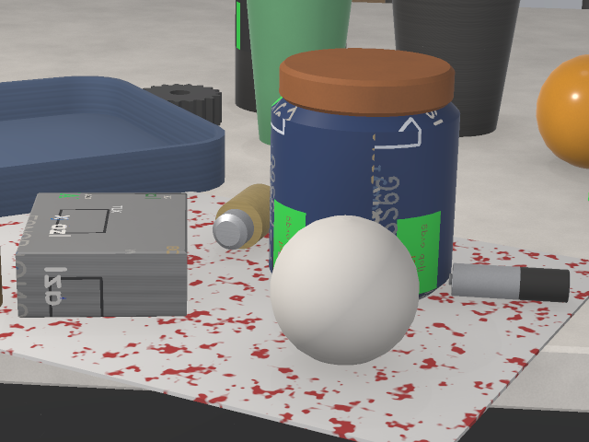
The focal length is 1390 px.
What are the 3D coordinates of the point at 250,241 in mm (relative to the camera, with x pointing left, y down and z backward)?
(21, 10, -657)

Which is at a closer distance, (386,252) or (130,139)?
(386,252)

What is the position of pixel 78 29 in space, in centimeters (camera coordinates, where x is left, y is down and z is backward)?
(19.1, -16.9, -122.9)

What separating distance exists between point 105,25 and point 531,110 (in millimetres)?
454

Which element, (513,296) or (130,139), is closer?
(513,296)

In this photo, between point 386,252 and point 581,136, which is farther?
point 581,136

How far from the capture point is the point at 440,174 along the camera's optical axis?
1.906ft

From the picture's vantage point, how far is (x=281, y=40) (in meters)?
0.822

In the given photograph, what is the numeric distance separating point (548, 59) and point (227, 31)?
28.4 cm

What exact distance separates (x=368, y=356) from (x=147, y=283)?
10.6 cm

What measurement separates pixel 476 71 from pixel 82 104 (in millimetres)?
256

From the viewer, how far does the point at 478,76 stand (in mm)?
868

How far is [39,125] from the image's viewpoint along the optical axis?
2.877 ft

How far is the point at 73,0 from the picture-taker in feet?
4.534

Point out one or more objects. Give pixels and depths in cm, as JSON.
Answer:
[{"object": "plug", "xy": [243, 218], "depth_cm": 64.5}, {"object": "jar", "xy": [367, 149], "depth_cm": 56.3}]

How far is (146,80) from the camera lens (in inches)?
40.44

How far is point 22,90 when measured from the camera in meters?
0.888

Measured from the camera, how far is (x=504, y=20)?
0.863 m
